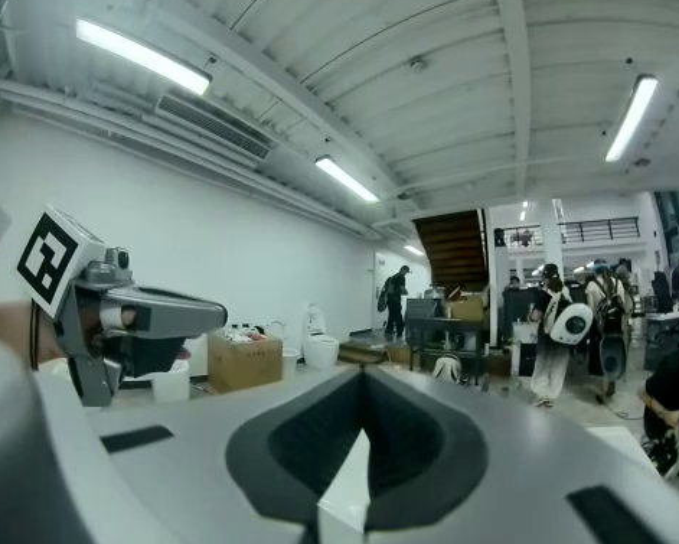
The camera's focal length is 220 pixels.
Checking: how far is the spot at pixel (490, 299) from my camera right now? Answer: ~9.9 feet.
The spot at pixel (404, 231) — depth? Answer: ~16.9 feet.
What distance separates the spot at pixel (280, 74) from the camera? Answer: ~4.6 feet.
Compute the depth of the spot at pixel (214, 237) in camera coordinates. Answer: ~8.9 feet.
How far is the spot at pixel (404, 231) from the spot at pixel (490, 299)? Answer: ~9.0 feet.
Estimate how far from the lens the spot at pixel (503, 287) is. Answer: ~10.4 feet.
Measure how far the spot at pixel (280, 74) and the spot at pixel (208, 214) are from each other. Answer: ~6.5 feet.
